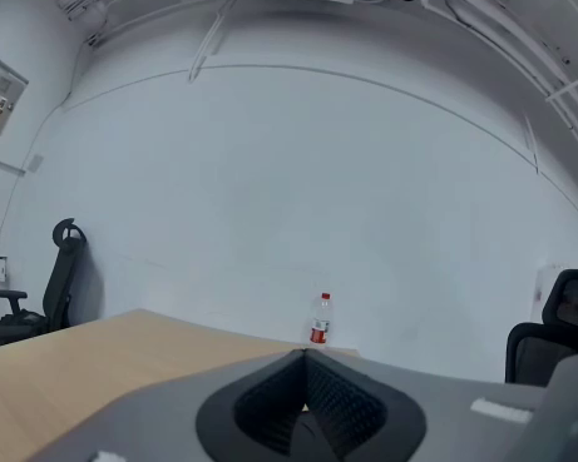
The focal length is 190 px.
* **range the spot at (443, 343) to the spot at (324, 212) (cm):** 86
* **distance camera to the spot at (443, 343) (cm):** 63
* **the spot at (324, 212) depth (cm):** 76
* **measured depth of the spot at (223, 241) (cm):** 76
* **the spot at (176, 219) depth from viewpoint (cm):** 78
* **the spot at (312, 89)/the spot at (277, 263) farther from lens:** spot at (312, 89)
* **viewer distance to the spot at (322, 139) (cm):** 82
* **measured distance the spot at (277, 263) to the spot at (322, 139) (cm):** 58
